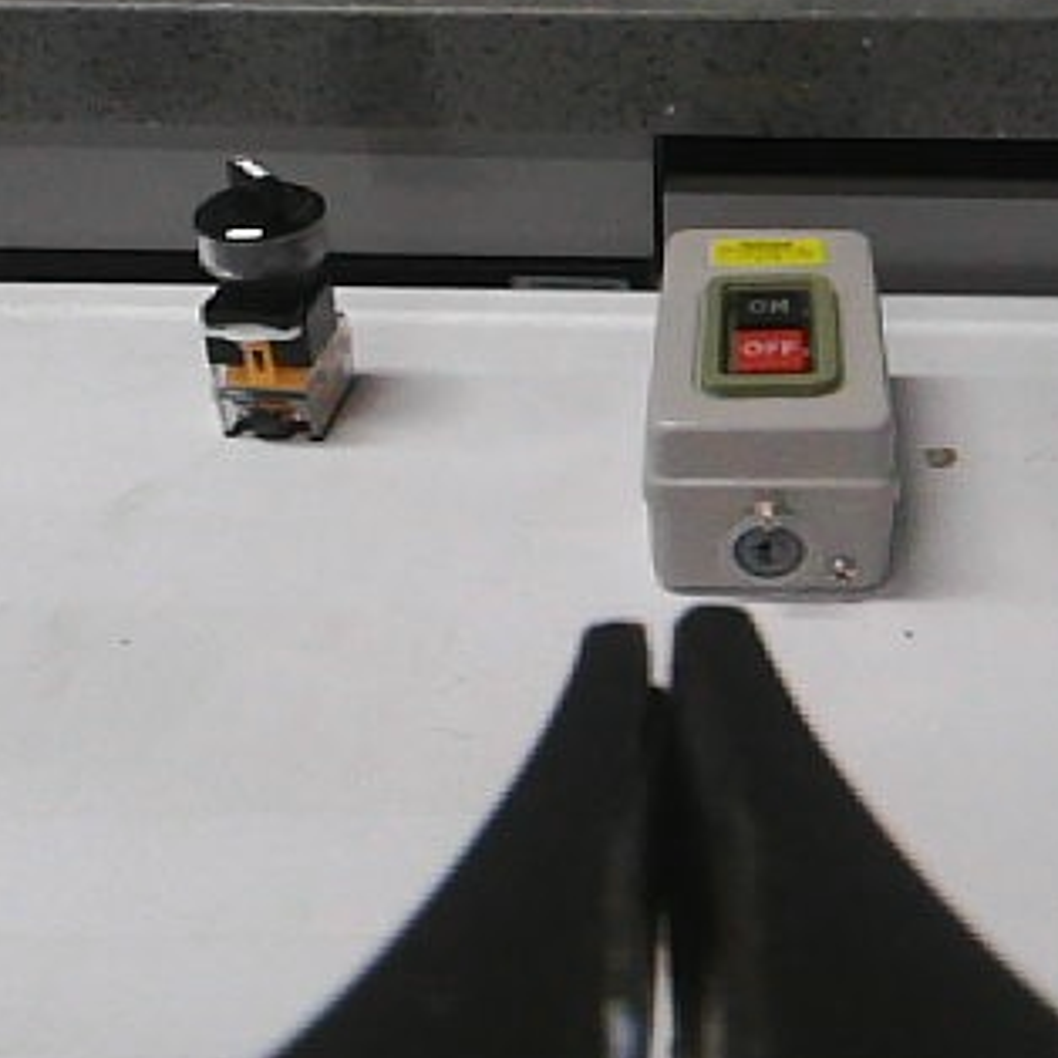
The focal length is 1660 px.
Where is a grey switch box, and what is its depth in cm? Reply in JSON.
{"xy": [766, 419], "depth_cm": 37.1}
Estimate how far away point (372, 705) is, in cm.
36.4
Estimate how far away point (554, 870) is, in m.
0.079
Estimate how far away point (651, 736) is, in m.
0.093
